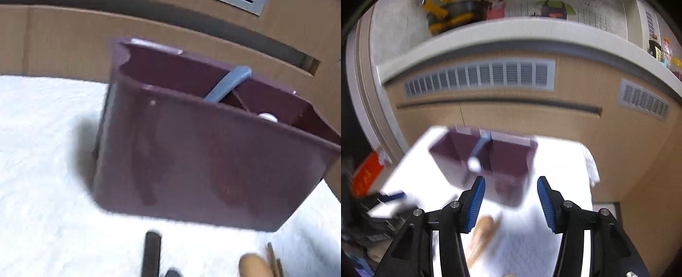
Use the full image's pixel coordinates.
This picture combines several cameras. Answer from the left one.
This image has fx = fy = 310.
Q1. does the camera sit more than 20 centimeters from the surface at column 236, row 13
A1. Yep.

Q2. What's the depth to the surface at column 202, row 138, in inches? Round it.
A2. 7

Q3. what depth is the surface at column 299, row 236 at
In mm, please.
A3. 277

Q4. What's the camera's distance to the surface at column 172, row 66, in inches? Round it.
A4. 9

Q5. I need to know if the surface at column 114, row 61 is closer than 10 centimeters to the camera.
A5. Nope.

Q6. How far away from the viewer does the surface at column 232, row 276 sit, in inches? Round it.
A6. 8

